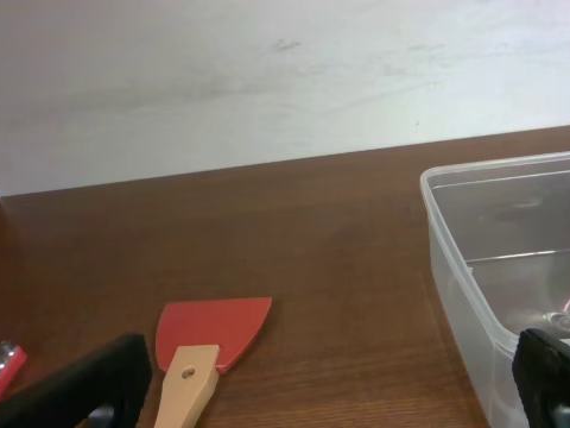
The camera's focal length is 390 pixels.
Query: How do I get my jaws over to the screwed cream handle? Need all three directions. Measure in cm. Answer in JSON. Use signs: + is right and down and forward.
Result: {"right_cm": -10.3, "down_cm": 15.4, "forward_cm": 12.7}
Query: Tell me how far the end effector's fingertips are from the scraper at (208, 328). Measure in cm. Answer in JSON.
Result: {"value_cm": 24.7}
Query: How far do the fingertips need to slide left or right to match up with the container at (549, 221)? Measure in cm. Answer in JSON. Use signs: + is right.
Result: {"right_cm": 19.3}
Query: If the end effector travels 20 centimeters straight along where it's pointed, does it stop short of the container? Answer in JSON.
Result: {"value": true}
